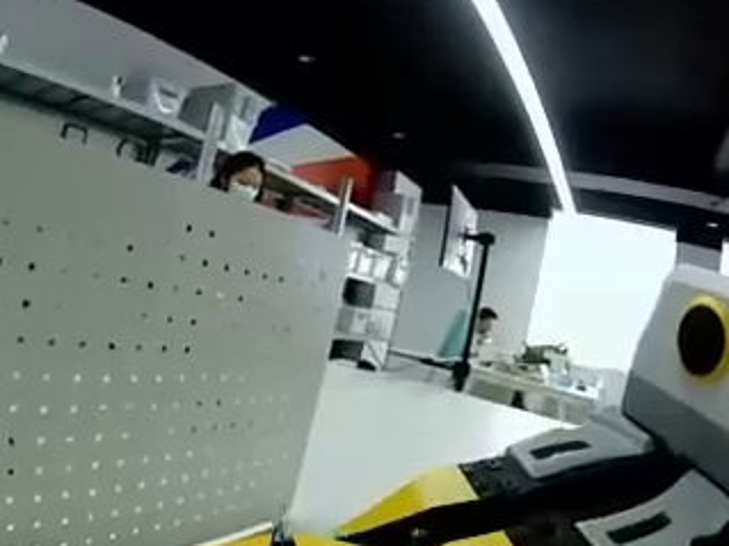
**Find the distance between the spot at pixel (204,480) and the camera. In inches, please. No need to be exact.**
It's roughly 17 in from the lens.

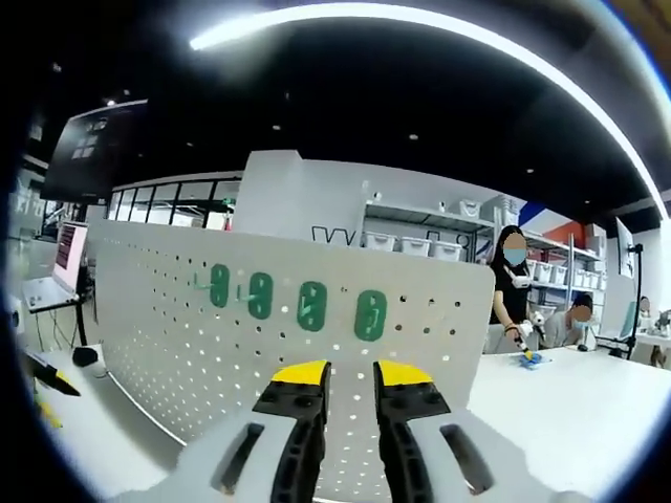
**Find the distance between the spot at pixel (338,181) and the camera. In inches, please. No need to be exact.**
It's roughly 109 in from the lens.

